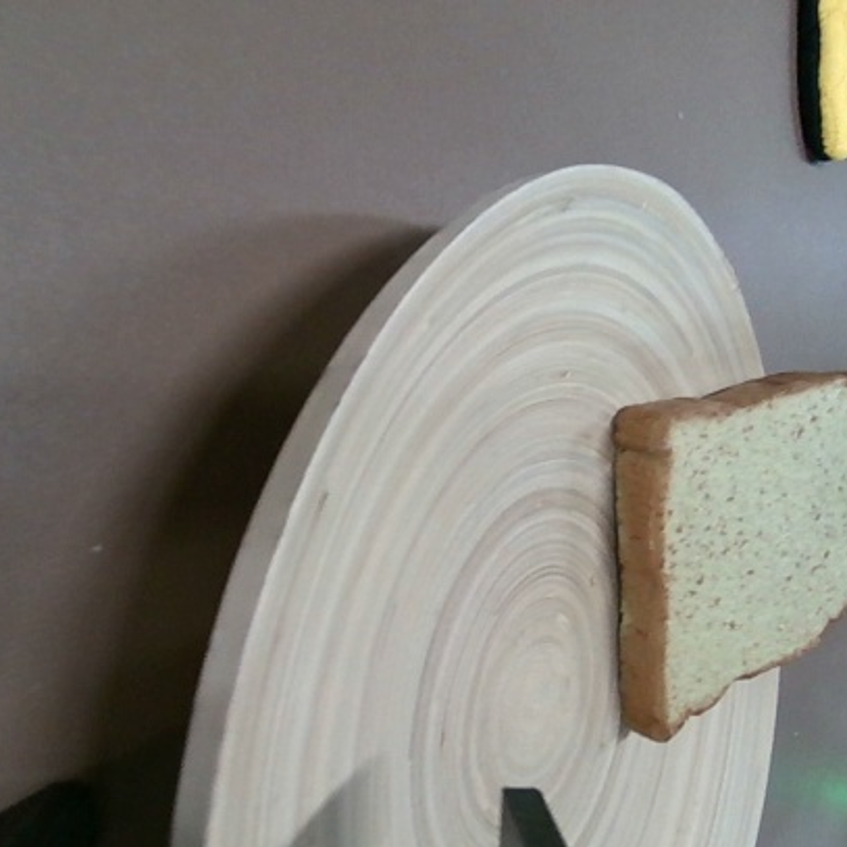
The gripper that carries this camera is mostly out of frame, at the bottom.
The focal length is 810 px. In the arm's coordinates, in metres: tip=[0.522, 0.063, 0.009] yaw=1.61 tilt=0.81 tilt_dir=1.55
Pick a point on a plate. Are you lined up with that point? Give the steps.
Plate: pixel (448, 625)
Where the gripper would land if lowered vertically: (299, 813)
Gap right in the image ≈ 0.056 m
Gap up in the image ≈ 0.026 m
Image right, in the arm's axes = (cos(yaw), sin(yaw)) = (cos(1.61), sin(1.61)) = (-0.039, 0.999)
Image up, in the arm's axes = (-sin(yaw), cos(yaw)) = (-0.999, -0.039)
Move = gap right × image right + gap up × image up = 0.056 × (-0.039, 0.999) + 0.026 × (-0.999, -0.039) = (-0.028, 0.055) m
Target = tip + move = (0.522, 0.063) + (-0.028, 0.055) = (0.494, 0.118) m
Distance to move = √((-0.028)² + 0.055²) = 0.062 m
Lined up (within 0.02 m)? 0.062 ≥ 0.02, so no
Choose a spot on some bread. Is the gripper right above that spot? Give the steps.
Bread: pixel (760, 542)
Where the gripper would land if lowered vertically: (299, 813)
Gap right in the image ≈ 0.197 m
Gap up in the image ≈ 0.030 m
Image right, in the arm's axes = (cos(yaw), sin(yaw)) = (cos(1.61), sin(1.61)) = (-0.039, 0.999)
Image up, in the arm's axes = (-sin(yaw), cos(yaw)) = (-0.999, -0.039)
Move = gap right × image right + gap up × image up = 0.197 × (-0.039, 0.999) + 0.030 × (-0.999, -0.039) = (-0.038, 0.196) m
Target = tip + move = (0.522, 0.063) + (-0.038, 0.196) = (0.484, 0.259) m
Distance to move = √((-0.038)² + 0.196²) = 0.200 m
Lined up (within 0.02 m)? 0.200 ≥ 0.02, so no
